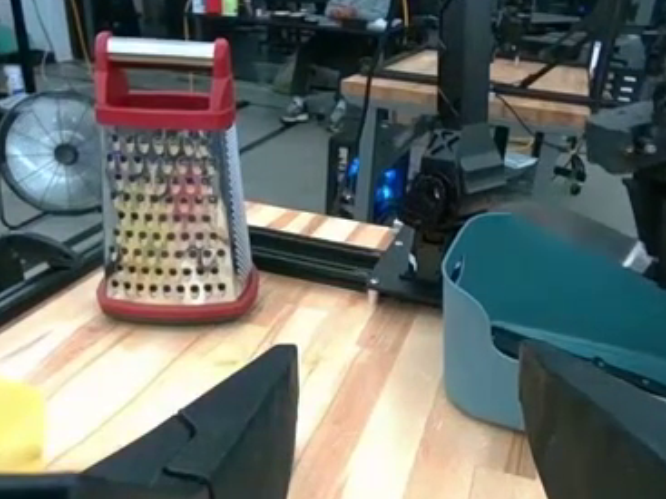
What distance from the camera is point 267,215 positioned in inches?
32.67

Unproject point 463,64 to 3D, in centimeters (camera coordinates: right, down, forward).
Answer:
(12.0, -16.9, 53.9)

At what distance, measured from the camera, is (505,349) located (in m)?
0.552

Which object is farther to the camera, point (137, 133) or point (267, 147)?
point (267, 147)

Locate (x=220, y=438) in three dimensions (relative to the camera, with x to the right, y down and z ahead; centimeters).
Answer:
(-1.3, 2.2, 6.9)

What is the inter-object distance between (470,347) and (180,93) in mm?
331

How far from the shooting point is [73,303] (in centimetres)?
60.7

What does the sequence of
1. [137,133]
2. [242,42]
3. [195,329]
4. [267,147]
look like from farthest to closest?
[242,42] → [267,147] → [195,329] → [137,133]

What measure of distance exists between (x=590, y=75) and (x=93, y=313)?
191.1 cm

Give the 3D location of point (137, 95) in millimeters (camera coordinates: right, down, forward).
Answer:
(-171, -134, 527)

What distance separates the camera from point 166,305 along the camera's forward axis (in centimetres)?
56.5

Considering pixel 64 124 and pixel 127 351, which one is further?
pixel 64 124

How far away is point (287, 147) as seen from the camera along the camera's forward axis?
3856 millimetres

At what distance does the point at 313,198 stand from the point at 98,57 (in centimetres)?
253.4

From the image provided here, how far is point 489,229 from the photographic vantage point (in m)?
0.552

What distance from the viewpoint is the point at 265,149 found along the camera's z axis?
3.812 metres

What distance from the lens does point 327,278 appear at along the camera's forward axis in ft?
2.202

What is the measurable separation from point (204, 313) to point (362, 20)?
3613 mm

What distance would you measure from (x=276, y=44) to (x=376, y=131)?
2604mm

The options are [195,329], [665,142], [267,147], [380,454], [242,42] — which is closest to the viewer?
[665,142]

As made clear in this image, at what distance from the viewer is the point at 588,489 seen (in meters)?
0.080

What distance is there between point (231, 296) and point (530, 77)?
5.321 feet

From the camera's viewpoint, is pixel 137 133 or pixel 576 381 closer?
pixel 576 381
